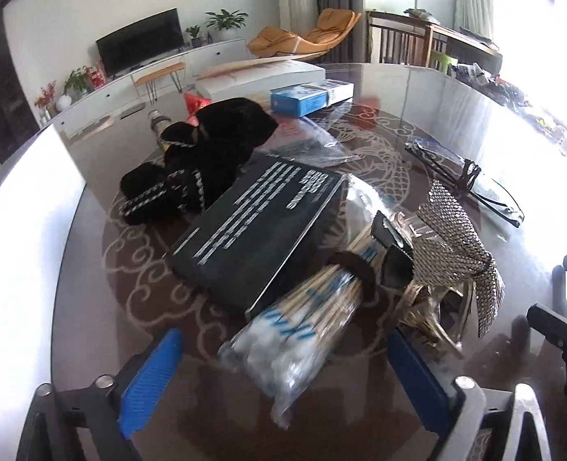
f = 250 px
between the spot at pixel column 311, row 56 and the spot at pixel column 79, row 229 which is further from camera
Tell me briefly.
The farther one is the spot at pixel column 311, row 56.
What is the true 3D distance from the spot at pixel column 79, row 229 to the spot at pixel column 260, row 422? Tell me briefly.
The distance is about 24.3 cm.
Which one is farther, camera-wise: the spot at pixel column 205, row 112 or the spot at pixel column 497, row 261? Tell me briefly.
My answer is the spot at pixel column 205, row 112.
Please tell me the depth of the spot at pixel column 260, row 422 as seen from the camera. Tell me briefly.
Somewhere near 9.5 cm.
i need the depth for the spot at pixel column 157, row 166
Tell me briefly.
Close to 17.8 cm.
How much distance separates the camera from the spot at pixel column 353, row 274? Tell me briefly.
Around 11.1 cm.
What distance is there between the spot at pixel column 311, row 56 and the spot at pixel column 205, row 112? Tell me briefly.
Around 203.2 cm, point to point.
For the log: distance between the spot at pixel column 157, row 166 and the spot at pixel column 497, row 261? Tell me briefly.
Straight line: 27.6 cm.
